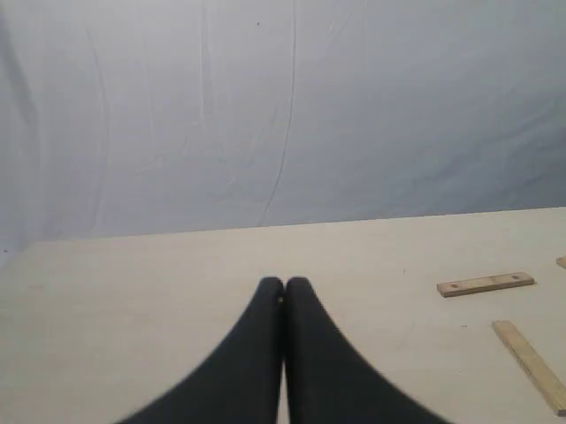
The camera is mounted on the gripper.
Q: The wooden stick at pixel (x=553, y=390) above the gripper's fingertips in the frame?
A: no
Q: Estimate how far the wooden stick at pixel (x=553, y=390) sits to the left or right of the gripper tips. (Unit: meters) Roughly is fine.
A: 0.22 to the right
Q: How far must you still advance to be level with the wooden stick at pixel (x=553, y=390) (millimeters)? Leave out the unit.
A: 179
